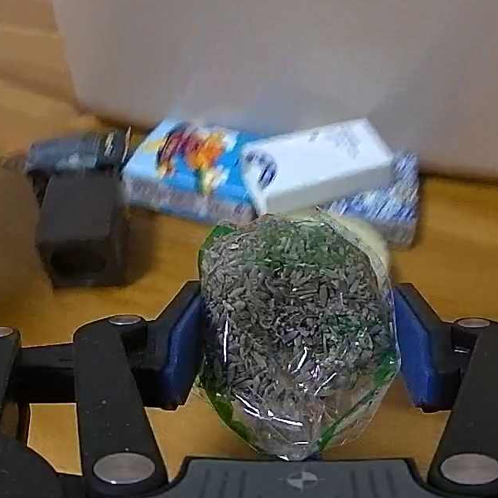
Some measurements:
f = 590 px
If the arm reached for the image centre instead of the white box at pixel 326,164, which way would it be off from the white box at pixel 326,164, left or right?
left
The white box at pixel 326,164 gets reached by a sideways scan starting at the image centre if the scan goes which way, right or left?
right
